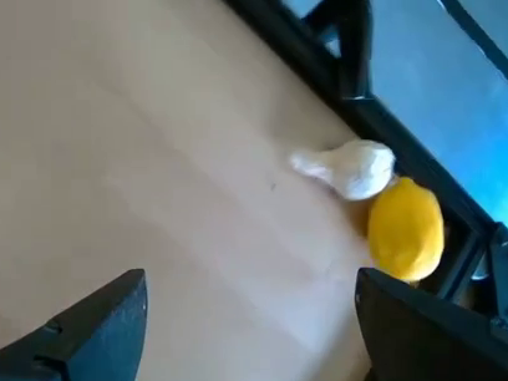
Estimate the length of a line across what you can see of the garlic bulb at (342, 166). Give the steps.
Physical size: about 3.9 cm
Endpoints: (339, 146), (349, 200)
Size in the image = sqrt((349 - 339)^2 + (200 - 146)^2) = 55 px
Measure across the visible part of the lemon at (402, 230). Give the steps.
Physical size: about 5.0 cm
Endpoints: (366, 230), (443, 230)
Size in the image = 443 - 366 = 77 px
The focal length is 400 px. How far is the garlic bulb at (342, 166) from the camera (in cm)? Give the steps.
Depth = focal length * physical size / size in the image = 400 * 3.9 / 55 = 28.4 cm
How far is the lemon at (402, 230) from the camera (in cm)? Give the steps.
Depth = focal length * physical size / size in the image = 400 * 5.0 / 77 = 26.0 cm
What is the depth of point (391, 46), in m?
0.325
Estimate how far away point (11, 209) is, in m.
0.230
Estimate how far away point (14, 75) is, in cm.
23.3
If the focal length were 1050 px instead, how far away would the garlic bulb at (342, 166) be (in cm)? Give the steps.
Depth = focal length * physical size / size in the image = 1050 * 3.9 / 55 = 74.5 cm
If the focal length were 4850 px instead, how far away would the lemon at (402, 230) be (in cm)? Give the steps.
Depth = focal length * physical size / size in the image = 4850 * 5.0 / 77 = 314.9 cm
